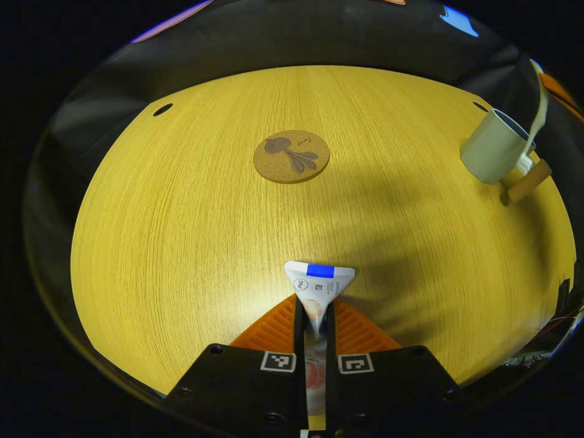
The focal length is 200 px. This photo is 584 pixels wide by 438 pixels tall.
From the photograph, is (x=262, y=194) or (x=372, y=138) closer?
(x=262, y=194)

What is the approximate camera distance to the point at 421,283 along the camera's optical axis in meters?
0.138

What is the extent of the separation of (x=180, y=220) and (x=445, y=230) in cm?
27.7

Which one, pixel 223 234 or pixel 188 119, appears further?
pixel 188 119

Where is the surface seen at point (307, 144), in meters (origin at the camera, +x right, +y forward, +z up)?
(0.016, 0.215, 0.099)

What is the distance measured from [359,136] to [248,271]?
216 millimetres

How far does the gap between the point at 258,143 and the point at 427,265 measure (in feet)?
0.790

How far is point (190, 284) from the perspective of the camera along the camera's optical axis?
159 millimetres

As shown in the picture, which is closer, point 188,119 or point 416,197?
point 416,197

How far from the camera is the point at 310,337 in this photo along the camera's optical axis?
0.109 m

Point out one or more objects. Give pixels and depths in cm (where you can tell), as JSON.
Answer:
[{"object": "toothbrush", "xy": [542, 109]}, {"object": "pale cup", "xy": [490, 150]}, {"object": "toothpaste tube", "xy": [318, 282], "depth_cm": 12.8}, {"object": "wooden desktop", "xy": [182, 231], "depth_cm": 18.4}, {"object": "cork coaster", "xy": [291, 157], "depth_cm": 20.8}]

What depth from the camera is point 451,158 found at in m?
0.195

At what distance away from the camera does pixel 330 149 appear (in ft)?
0.699

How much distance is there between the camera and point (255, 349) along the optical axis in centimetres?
7.8

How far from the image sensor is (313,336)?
0.109 m

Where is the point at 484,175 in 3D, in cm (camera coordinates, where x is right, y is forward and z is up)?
(24.9, 16.1, 6.9)

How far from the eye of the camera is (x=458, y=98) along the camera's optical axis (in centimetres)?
29.5

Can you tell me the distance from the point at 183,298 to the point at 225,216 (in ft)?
0.332
